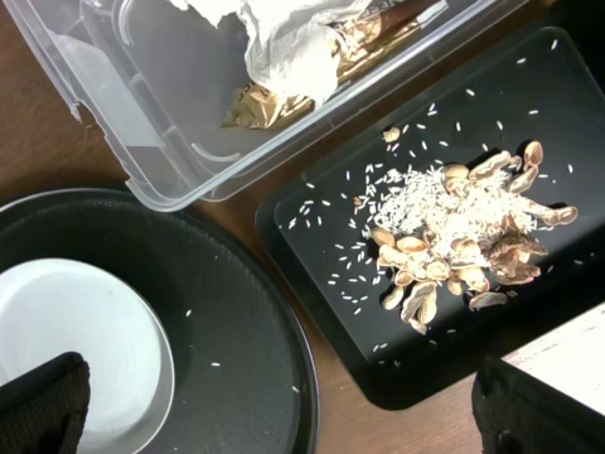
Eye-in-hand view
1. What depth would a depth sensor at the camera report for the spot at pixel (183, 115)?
The z-distance from the camera to the spot at pixel (183, 115) is 12.4 inches.
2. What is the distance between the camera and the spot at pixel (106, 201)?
The estimated depth of the spot at pixel (106, 201) from the camera is 12.8 inches.
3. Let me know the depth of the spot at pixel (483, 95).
The distance between the lens and the spot at pixel (483, 95) is 12.1 inches.
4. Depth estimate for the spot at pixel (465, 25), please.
The z-distance from the camera to the spot at pixel (465, 25) is 11.7 inches.
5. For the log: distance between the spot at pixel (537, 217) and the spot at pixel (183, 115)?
Measured in 3D, the distance from the spot at pixel (537, 217) to the spot at pixel (183, 115) is 11.0 inches.
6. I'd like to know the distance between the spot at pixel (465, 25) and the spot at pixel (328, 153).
The straight-line distance between the spot at pixel (465, 25) and the spot at pixel (328, 153) is 5.2 inches.
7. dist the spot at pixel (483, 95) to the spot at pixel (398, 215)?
The direct distance between the spot at pixel (483, 95) and the spot at pixel (398, 215) works out to 4.2 inches.
